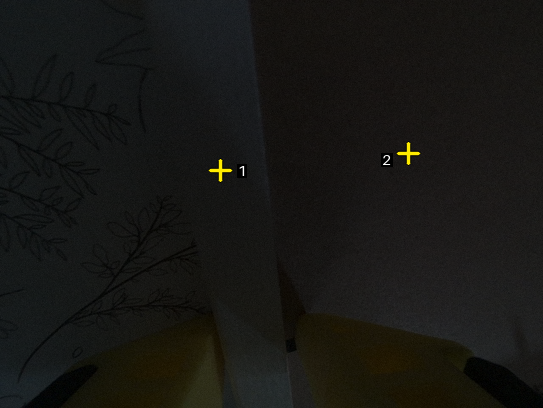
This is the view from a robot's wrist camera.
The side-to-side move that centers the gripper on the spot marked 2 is 3.2 cm to the right.
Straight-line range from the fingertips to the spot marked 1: 5.0 cm.
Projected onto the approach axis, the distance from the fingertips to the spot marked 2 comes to 1.2 cm.
